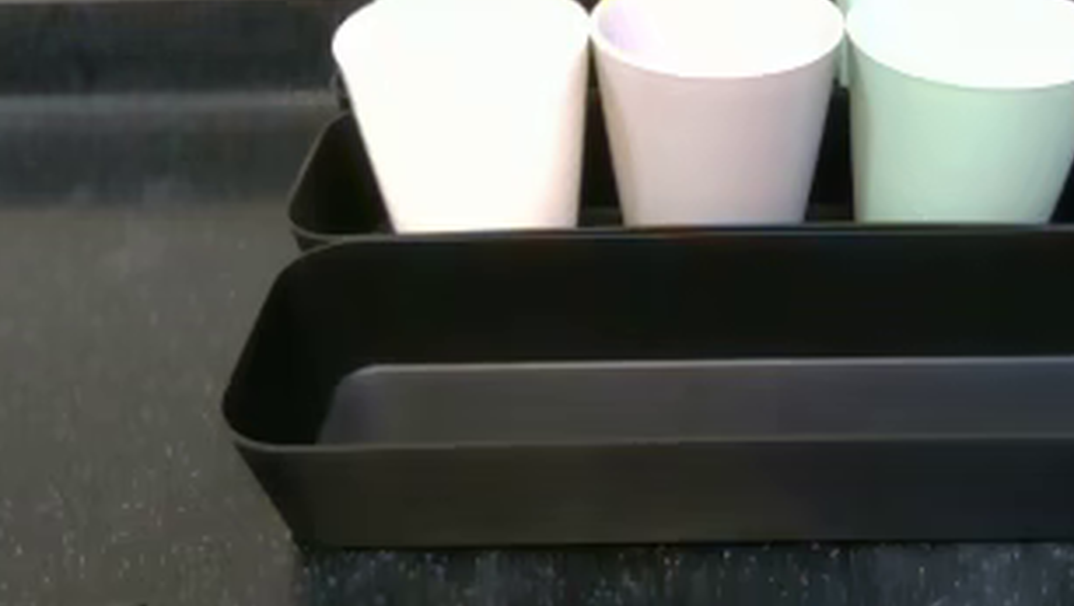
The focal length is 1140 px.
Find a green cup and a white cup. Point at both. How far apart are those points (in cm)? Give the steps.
Green cup: pixel (932, 40), depth ≈ 35.3 cm
White cup: pixel (456, 57), depth ≈ 35.3 cm
Offset in the image plane ≈ 14.8 cm
Depth offset = 35.3 - 35.3 = 0.0 cm
Straight-line distance = √(offset in the image plane² + depth offset²) = √(14.8² + 0.0²) = 14.8 cm
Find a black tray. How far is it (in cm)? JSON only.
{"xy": [837, 383], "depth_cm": 34.1}
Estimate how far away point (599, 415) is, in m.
0.335
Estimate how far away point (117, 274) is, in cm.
40.0
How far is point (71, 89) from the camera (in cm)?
49.2
